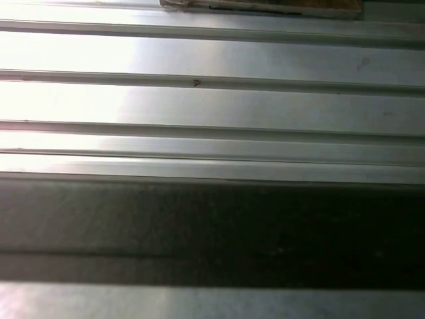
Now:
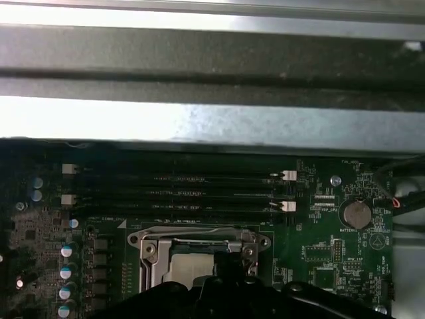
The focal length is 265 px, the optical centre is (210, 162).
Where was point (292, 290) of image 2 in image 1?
on the gripper
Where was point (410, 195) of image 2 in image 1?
out of view
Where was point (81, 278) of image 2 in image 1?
out of view
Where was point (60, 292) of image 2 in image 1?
out of view
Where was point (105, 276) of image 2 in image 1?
out of view
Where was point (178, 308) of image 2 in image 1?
out of view
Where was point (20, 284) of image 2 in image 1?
out of view
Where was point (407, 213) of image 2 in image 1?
out of view
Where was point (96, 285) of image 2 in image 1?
out of view
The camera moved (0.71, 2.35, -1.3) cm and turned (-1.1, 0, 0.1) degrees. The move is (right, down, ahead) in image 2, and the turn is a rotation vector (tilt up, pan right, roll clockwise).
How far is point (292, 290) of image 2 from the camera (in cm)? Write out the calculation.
Match in image 1: it moves with the camera, so can't triangulate
Depth ~ 10.4 cm
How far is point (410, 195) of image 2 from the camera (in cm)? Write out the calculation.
Match in image 1: out of view, so can't triangulate
Depth ~ 20.6 cm
